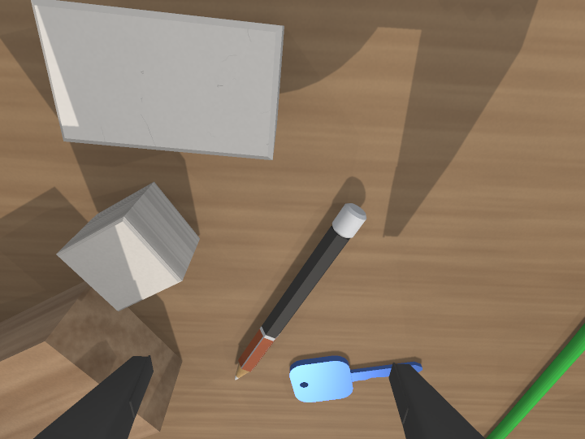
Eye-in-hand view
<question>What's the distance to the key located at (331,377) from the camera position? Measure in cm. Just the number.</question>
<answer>16</answer>
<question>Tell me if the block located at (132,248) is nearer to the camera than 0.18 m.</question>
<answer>Yep</answer>
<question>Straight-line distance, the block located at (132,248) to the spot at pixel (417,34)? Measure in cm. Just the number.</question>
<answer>10</answer>
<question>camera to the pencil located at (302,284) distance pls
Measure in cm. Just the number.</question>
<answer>12</answer>
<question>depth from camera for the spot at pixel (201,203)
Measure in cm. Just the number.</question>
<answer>12</answer>
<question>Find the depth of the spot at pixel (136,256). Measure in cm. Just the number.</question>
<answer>10</answer>
